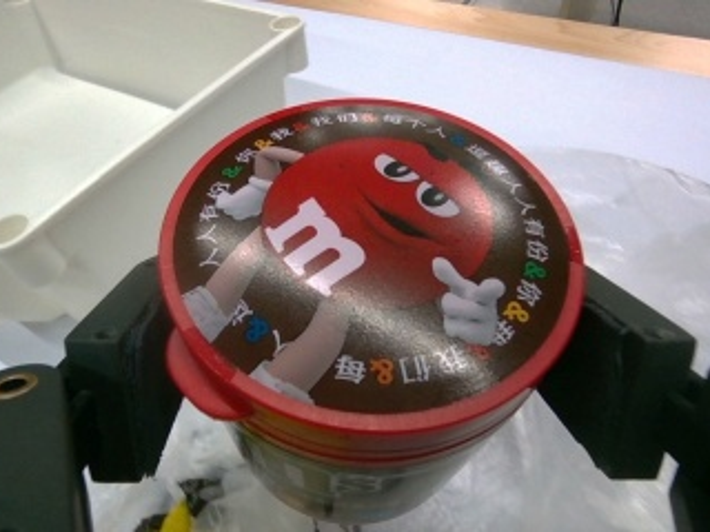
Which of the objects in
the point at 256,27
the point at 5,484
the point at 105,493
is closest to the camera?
the point at 5,484

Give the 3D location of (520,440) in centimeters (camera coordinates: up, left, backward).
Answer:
(-6.3, -5.9, -17.6)

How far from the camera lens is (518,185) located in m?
0.085

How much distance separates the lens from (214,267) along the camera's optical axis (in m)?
0.072

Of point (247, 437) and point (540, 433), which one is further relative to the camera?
point (540, 433)

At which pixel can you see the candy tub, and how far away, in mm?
[364, 300], 69 mm

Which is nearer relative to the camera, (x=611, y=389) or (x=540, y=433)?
(x=611, y=389)

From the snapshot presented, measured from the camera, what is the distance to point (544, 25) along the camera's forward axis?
43.2 cm

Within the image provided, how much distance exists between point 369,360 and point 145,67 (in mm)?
360

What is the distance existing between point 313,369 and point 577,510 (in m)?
0.144

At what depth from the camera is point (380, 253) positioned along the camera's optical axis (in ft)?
0.242

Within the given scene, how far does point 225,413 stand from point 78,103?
398 mm

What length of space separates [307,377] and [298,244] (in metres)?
0.022

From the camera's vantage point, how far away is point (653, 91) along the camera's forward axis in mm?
321

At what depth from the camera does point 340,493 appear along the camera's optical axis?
78mm

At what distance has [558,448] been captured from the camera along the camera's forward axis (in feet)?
0.572

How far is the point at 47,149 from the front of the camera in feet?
1.107

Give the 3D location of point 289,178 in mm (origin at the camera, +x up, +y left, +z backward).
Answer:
(15, 11, -82)
